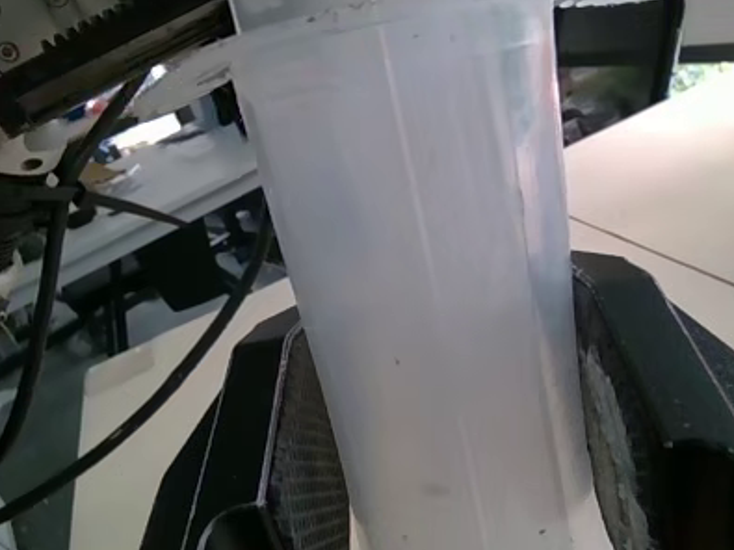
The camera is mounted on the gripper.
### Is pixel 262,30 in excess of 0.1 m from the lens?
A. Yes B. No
B.

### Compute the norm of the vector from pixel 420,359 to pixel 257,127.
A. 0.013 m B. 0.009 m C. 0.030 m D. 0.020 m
C.

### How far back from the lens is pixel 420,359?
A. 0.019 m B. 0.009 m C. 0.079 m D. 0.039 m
C.

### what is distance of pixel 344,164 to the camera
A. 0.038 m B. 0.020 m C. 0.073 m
C.

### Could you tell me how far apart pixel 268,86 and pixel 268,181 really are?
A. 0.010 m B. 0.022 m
A.

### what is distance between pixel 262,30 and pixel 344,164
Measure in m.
0.015 m

